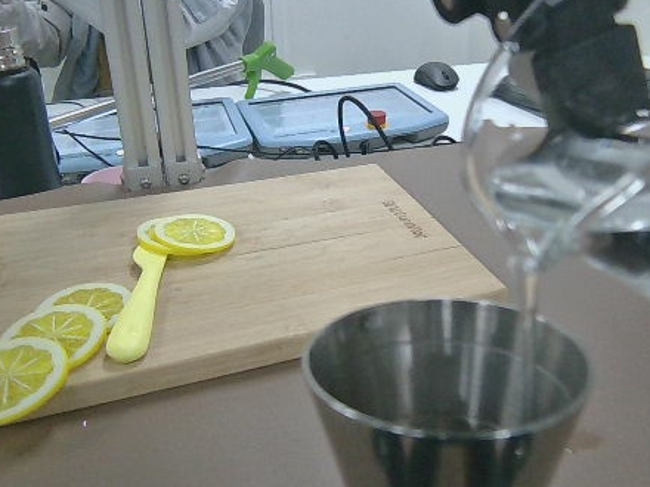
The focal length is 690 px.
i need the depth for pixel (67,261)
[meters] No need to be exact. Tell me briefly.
The distance between the lens and pixel (67,261) is 0.49 meters.

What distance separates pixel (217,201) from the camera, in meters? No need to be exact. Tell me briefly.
The camera is separated from pixel (217,201) by 0.58 meters.

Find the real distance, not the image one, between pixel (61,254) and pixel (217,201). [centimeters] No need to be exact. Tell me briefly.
The estimated distance from pixel (217,201) to pixel (61,254) is 13 centimeters.

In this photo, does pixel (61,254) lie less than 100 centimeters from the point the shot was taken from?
yes

